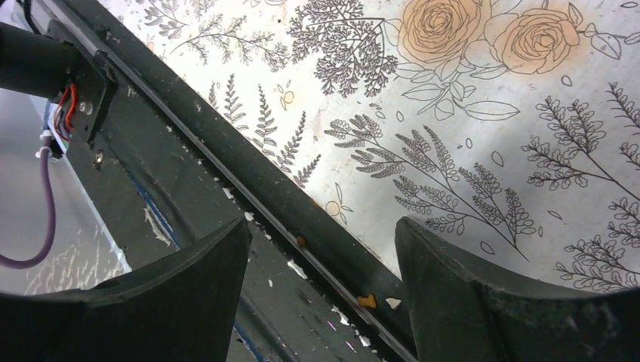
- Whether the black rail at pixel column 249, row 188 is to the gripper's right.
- No
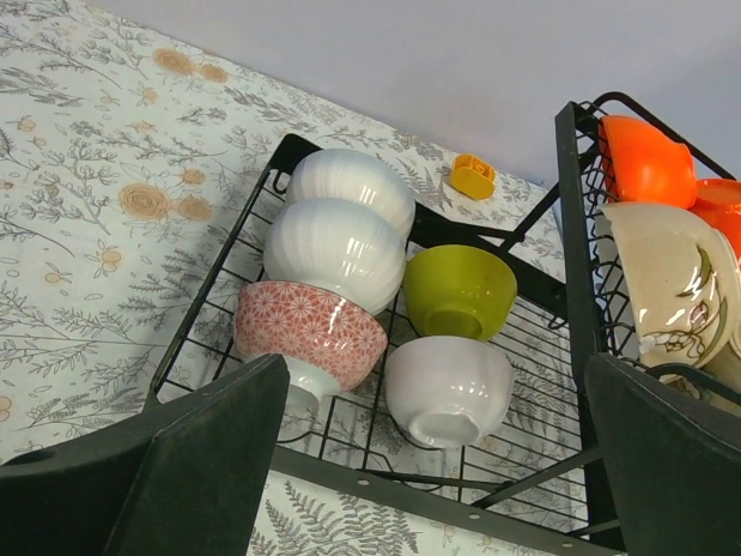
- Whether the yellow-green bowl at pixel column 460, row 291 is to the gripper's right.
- Yes
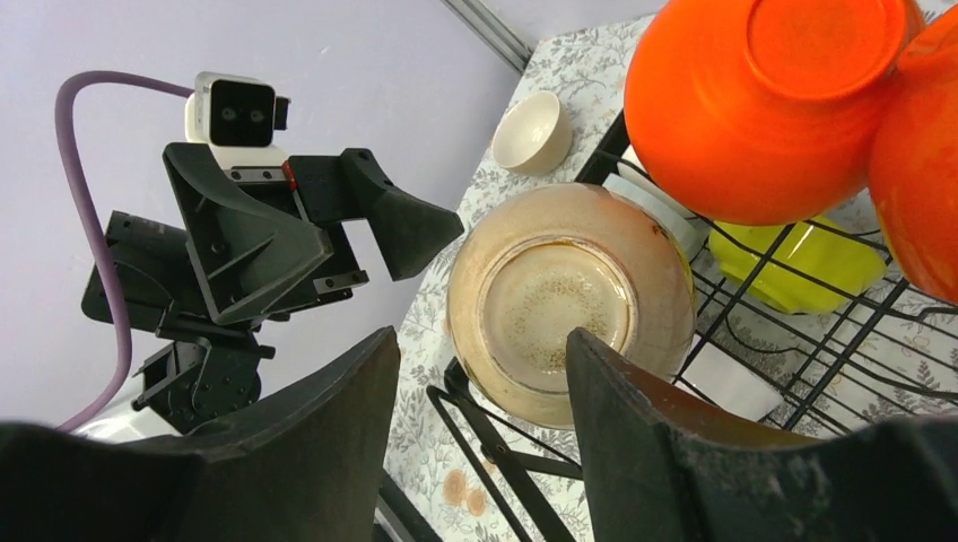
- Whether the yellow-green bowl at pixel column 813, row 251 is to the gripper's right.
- Yes
